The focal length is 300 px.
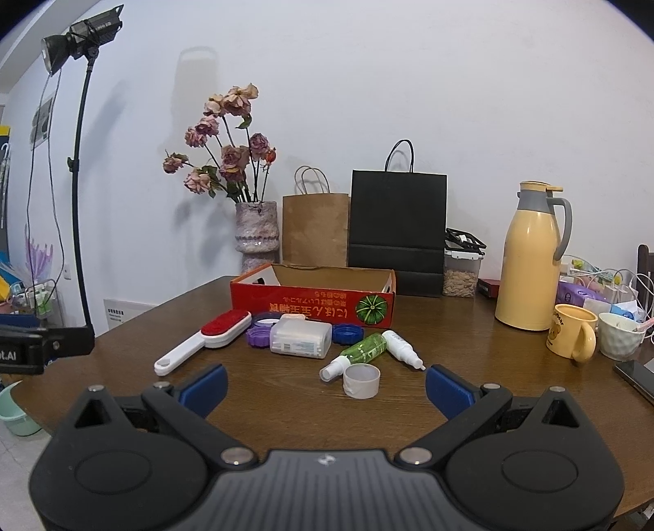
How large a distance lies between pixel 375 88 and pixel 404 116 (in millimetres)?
129

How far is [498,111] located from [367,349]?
84.6 centimetres

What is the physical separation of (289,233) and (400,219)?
1.097 ft

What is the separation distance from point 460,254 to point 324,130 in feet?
1.786

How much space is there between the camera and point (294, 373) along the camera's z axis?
15.95 inches

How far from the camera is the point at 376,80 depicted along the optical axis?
0.757 metres

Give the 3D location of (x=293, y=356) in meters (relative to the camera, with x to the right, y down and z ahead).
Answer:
(-0.053, 0.094, 0.453)

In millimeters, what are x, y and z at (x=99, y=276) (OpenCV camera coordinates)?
(-1130, -90, 1182)

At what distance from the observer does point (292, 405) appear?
336 millimetres

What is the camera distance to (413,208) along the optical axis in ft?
2.445

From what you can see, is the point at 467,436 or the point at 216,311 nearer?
the point at 467,436

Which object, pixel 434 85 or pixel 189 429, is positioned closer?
pixel 189 429

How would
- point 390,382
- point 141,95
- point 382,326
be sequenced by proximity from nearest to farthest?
point 390,382, point 382,326, point 141,95

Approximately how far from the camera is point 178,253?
1.052 m

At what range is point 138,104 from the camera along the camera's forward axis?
911 mm

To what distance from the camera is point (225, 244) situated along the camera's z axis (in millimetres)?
1004

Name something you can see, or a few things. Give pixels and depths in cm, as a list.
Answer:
- tape roll (362, 380): 37.9 cm

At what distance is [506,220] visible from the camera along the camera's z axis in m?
0.798
